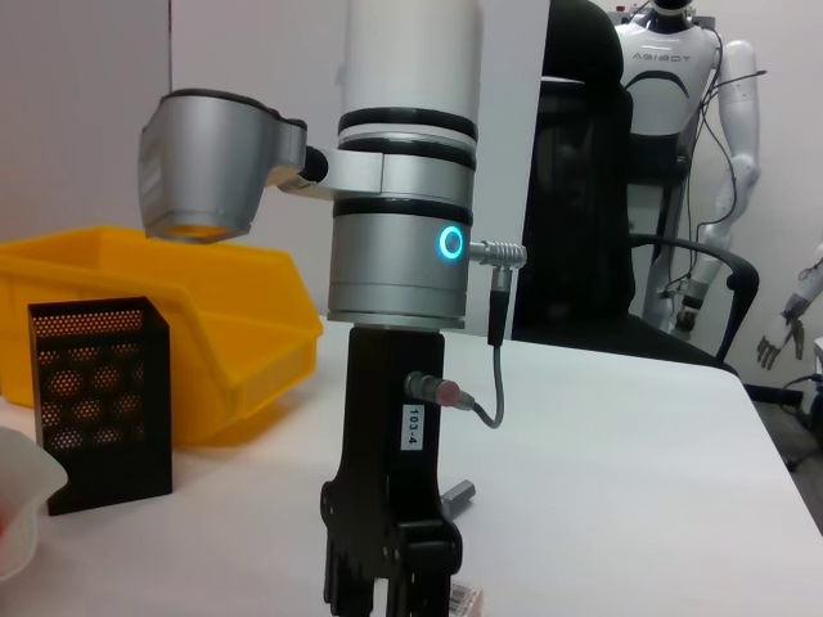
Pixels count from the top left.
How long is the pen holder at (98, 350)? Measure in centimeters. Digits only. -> 12.8
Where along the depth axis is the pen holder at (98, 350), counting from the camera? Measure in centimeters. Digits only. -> 44.4
